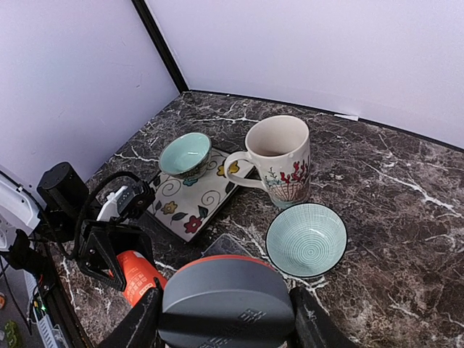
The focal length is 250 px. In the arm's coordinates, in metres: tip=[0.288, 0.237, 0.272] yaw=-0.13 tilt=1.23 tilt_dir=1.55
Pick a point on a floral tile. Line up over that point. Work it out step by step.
Floral tile: at (185, 204)
Spot straight below the gripper: (226, 300)
Gap right in the image: about -0.168 m
Gap up in the image: about 0.274 m
Image right, in the arm's axes = (cos(yaw), sin(yaw)) = (cos(-0.13), sin(-0.13)) = (0.992, -0.130)
Image up, in the arm's axes = (-sin(yaw), cos(yaw)) = (0.130, 0.992)
Move = gap right * image right + gap up * image up = -0.168 * (0.992, -0.130) + 0.274 * (0.130, 0.992) = (-0.131, 0.294) m
New position = tip + move = (0.288, 0.237) + (-0.131, 0.294) = (0.157, 0.531) m
Length of the move = sqrt((-0.131)^2 + 0.294^2) = 0.322 m
Lined up before moving (within 0.02 m)? 0.322 >= 0.02, so no
